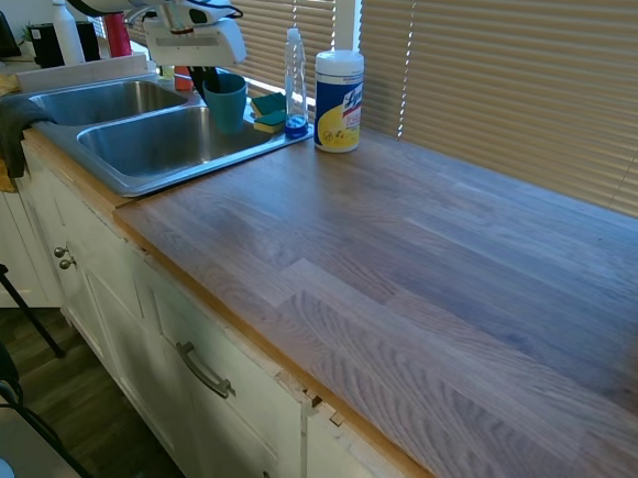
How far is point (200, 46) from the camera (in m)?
0.778
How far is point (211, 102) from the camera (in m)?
0.867
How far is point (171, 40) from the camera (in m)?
0.801
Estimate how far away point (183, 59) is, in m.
0.816
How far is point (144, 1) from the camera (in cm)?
64.7
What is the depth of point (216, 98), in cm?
86.8
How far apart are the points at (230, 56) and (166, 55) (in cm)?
14.8
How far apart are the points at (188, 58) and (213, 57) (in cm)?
6.0
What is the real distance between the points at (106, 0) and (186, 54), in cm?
17.9
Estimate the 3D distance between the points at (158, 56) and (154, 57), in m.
0.013
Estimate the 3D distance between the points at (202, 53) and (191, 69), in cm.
5.8
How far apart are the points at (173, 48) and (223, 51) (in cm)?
11.5
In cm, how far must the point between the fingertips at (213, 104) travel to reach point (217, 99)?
1.6
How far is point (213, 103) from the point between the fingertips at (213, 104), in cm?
1.8
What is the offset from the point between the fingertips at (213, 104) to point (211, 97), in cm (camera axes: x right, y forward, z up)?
0.1, -2.7, 0.8
